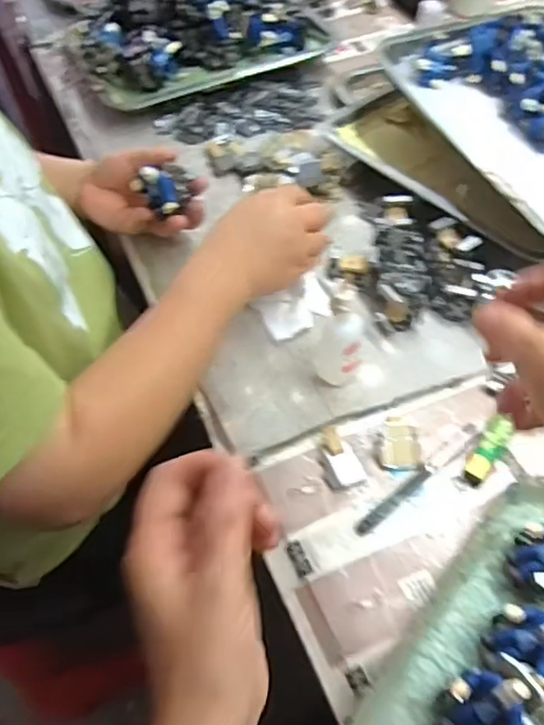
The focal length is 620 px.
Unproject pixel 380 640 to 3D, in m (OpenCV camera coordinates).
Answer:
(0.073, 0.187, 0.400)

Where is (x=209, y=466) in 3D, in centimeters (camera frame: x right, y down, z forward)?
(-2.8, 4.6, 27.0)

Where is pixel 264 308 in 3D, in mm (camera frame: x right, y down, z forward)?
(-7, -50, 581)

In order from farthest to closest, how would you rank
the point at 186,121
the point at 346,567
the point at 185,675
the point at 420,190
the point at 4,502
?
the point at 186,121, the point at 420,190, the point at 346,567, the point at 4,502, the point at 185,675

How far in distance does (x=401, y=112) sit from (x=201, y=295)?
39.7cm

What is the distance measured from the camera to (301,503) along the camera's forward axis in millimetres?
464

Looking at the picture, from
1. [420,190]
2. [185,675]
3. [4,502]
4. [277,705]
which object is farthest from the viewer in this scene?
[420,190]

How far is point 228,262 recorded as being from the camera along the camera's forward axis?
1.606 feet

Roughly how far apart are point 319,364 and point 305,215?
0.128 metres

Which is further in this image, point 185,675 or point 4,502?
point 4,502

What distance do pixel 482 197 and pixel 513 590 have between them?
37.7 cm

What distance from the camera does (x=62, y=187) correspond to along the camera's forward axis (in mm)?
656

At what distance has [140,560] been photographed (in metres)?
0.249

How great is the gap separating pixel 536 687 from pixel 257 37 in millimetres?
766

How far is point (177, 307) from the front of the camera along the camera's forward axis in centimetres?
47.4

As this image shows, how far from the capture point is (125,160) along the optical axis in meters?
0.607

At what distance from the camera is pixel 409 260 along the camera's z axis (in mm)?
599

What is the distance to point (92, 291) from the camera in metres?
0.583

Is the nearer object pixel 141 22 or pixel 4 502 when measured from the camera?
pixel 4 502

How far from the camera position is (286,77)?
2.615ft

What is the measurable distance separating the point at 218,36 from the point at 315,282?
1.271ft

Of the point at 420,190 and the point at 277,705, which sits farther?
the point at 420,190

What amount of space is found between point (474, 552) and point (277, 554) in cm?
14.0
